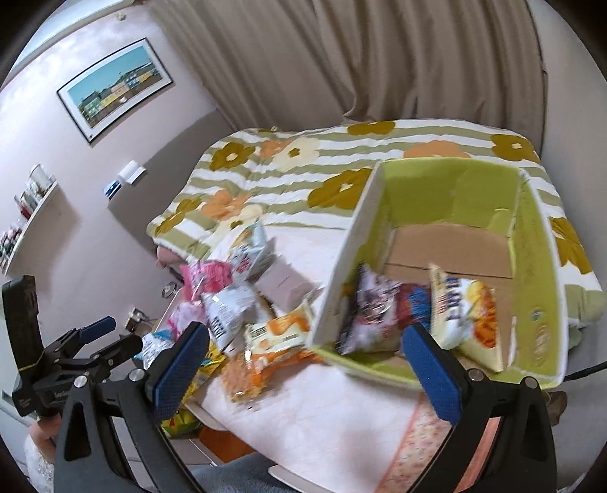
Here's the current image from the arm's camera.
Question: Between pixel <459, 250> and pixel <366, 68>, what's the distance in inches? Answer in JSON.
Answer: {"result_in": 46.8}

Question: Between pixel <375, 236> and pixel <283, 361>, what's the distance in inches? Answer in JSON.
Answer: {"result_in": 8.3}

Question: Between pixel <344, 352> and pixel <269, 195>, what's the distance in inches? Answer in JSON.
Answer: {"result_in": 33.4}

